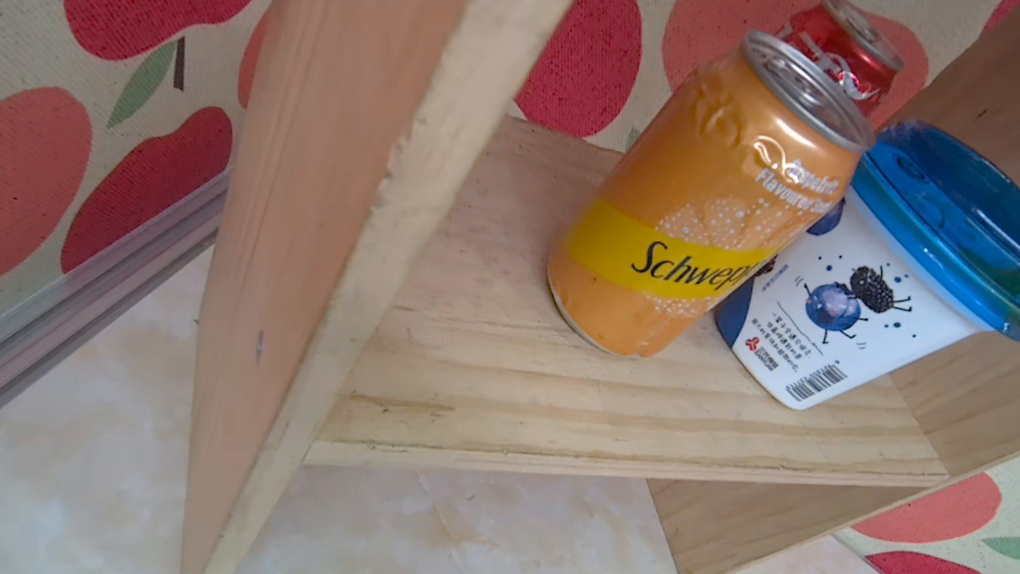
Q: Would the orange can @ (738,167) go between two walls 28 millimeters apart? True or false?
A: false
Q: ok so the blue-lidded cup and the red can @ (840,46), which one is further away from the camera in this shot
A: the red can
Q: How far is the orange can @ (738,167) from me, looking through this camera?
A: 196 millimeters
